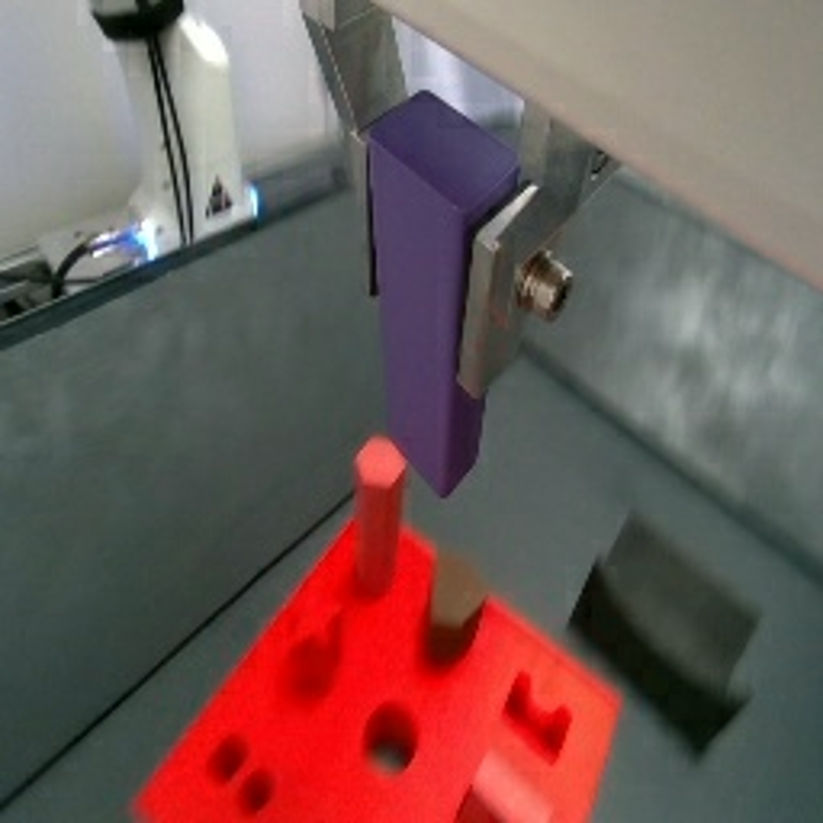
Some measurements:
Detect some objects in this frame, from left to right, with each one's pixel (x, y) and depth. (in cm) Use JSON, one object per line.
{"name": "red board with holes", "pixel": [339, 712], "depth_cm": 33.8}
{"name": "pink block", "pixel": [380, 467], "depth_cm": 32.8}
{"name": "black curved block", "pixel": [667, 625], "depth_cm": 44.5}

